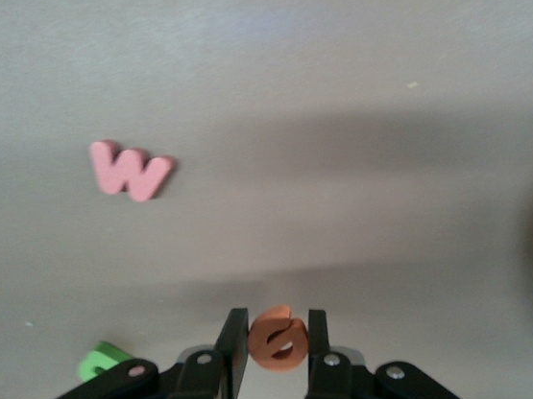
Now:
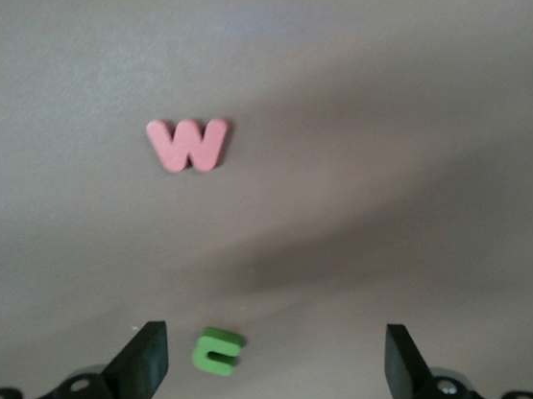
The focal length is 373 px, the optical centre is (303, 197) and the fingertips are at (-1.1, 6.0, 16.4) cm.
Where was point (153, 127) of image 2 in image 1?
[97, 147]
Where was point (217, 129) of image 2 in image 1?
[160, 166]
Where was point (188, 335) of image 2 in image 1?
[83, 345]
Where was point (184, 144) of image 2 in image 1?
[124, 171]
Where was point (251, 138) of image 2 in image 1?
[192, 181]
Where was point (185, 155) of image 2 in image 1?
[122, 182]
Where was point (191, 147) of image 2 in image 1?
[130, 176]
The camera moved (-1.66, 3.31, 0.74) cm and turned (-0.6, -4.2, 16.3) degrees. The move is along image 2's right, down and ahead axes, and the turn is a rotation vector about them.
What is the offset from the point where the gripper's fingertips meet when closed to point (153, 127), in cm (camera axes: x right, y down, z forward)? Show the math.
Match in image 1: (97, 147)
Lens distortion: small
With the camera's turn undone = (97, 147) rotated by (0.6, 4.2, -16.3) degrees = (125, 199)
Disparity in y = 199 - 127 = 72 px
Pixels from centre = 199 - 197 = 2 px
Depth = (focal length × move down - pixels from centre × move ahead) / disparity = (373 × 3.31 - 2 × 0.74) / 72 = (1234.63 - 1.48) / 72 = 1233.15 / 72 = 17.1 cm
Right of the camera = (x - centre x) × depth / focal length = (153 - 303) × 17.1 / 373 = -6.9 cm
Down from the camera = (y - centre y) × depth / focal length = (127 - 197) × 17.1 / 373 = -3.2 cm
From the fingertips = (right, down, depth) - fingertips = (-6.9, -3.2, 17.1) - (-1.1, 6.0, 16.4) = (-5.8, -9.2, 0.7) cm
Between the fingers? no
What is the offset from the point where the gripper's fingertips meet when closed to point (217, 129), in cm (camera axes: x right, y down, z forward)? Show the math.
Match in image 1: (160, 166)
Lens distortion: small
With the camera's turn undone = (160, 166) rotated by (0.6, 4.2, -16.3) degrees = (187, 200)
Disparity in y = 200 - 129 = 71 px
Pixels from centre = 200 - 197 = 3 px
Depth = (focal length × move down - pixels from centre × move ahead) / disparity = (373 × 3.31 - 3 × 0.74) / 71 = (1234.63 - 2.22) / 71 = 1232.41 / 71 = 17.4 cm
Right of the camera = (x - centre x) × depth / focal length = (217 - 303) × 17.4 / 373 = -4.0 cm
Down from the camera = (y - centre y) × depth / focal length = (129 - 197) × 17.4 / 373 = -3.2 cm
From the fingertips = (right, down, depth) - fingertips = (-4.0, -3.2, 17.4) - (-1.1, 6.0, 16.4) = (-2.9, -9.2, 1.0) cm
Between the fingers? no
